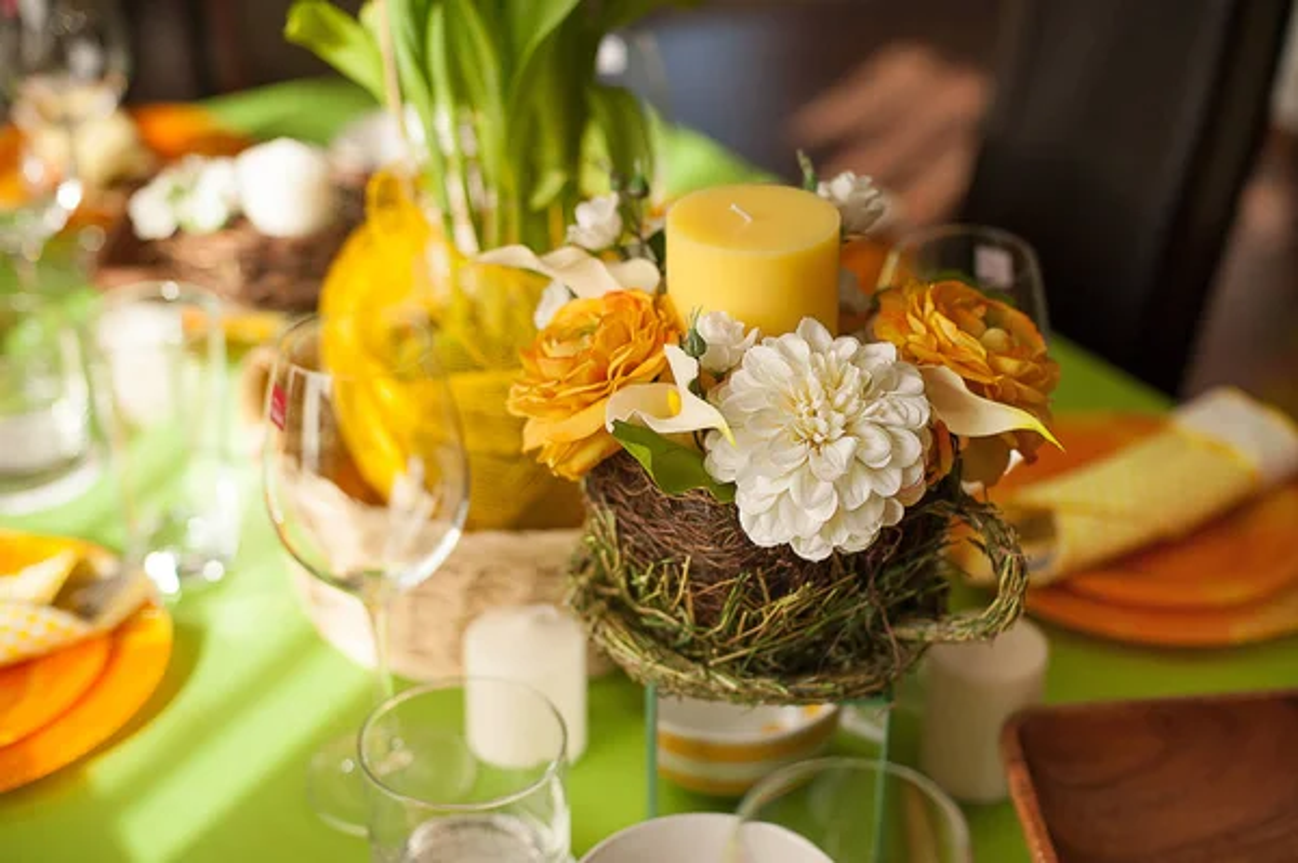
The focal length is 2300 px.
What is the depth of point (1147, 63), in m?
1.326
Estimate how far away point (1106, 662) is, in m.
1.007
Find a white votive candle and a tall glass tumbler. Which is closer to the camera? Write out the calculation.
White votive candle: at (978, 708), depth ≈ 92.3 cm
Tall glass tumbler: at (169, 429), depth ≈ 112.5 cm
Comparison: 92.3 < 112.5
Closer to the camera: white votive candle
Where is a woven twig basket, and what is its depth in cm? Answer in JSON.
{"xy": [773, 598], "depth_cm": 80.1}
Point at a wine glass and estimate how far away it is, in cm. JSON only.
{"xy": [362, 483], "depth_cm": 91.3}
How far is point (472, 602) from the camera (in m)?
0.963
